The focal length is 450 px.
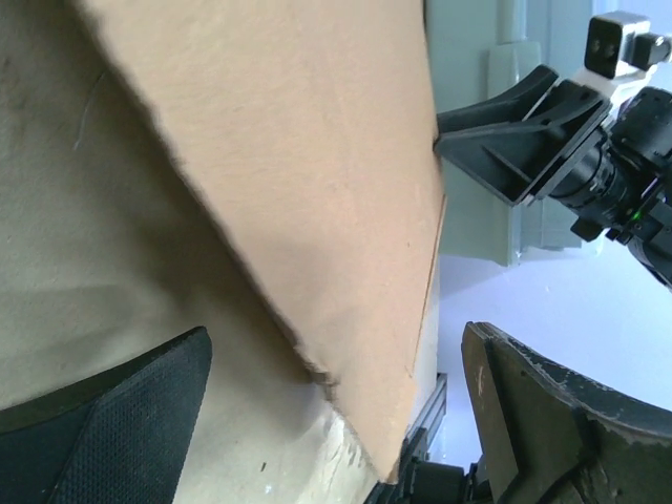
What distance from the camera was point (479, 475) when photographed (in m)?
0.455

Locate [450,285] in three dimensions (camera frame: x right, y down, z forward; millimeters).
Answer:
(201, 57, 773)

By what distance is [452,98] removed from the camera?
0.541 meters

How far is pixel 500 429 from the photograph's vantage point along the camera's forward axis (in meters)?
0.122

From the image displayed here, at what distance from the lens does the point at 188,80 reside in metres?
0.097

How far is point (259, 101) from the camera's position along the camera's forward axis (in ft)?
0.394

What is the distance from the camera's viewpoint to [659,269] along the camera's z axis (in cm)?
36.8

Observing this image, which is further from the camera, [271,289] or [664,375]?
[664,375]

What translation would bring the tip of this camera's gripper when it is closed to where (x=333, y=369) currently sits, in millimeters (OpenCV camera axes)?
(-3, 18, 20)

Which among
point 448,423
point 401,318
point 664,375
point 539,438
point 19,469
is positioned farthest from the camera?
point 448,423

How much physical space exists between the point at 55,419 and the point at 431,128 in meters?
0.310

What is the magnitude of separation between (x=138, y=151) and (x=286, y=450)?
186mm

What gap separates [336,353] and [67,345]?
0.087 metres

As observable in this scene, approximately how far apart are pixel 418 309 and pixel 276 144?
0.197 meters

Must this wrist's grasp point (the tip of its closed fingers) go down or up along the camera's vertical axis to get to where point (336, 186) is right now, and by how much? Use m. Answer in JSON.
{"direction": "up", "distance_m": 0.050}

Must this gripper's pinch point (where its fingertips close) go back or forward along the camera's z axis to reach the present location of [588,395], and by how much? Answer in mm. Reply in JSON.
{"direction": "back", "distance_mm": 64}

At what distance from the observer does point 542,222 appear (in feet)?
1.727

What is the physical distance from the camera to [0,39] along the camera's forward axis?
0.384 feet

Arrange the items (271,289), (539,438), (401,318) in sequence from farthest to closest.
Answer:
(401,318) → (271,289) → (539,438)

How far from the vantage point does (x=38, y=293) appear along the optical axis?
5.01 inches

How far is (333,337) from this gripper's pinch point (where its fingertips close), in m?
0.021

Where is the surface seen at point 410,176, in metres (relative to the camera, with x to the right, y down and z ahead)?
(0.046, -0.047, 0.278)

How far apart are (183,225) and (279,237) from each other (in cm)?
6.3

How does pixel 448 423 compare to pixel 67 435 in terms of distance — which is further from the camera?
pixel 448 423

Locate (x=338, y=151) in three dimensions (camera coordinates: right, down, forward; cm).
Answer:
(0.1, -3.8, 17.1)

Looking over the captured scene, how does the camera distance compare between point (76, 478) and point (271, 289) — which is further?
point (271, 289)
